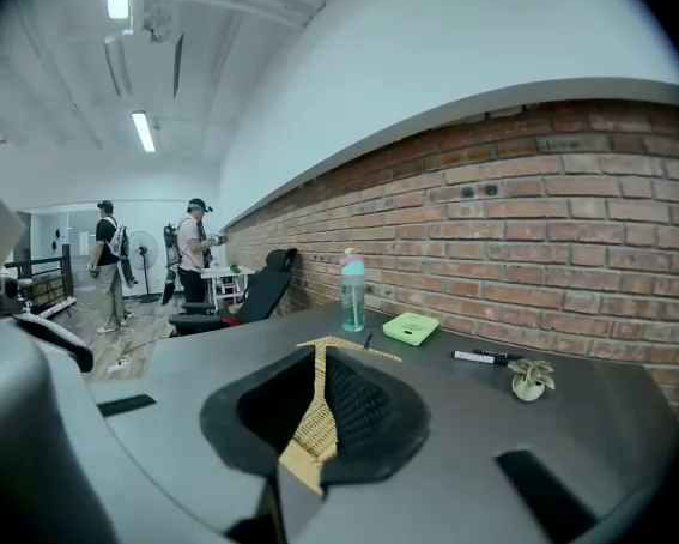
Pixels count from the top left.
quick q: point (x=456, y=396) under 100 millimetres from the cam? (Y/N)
N.
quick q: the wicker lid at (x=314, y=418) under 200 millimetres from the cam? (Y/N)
N.
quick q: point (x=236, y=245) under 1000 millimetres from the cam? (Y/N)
N.
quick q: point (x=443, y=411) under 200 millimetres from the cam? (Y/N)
N.
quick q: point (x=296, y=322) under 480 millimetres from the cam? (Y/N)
N.
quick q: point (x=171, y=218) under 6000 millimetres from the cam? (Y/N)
Y.
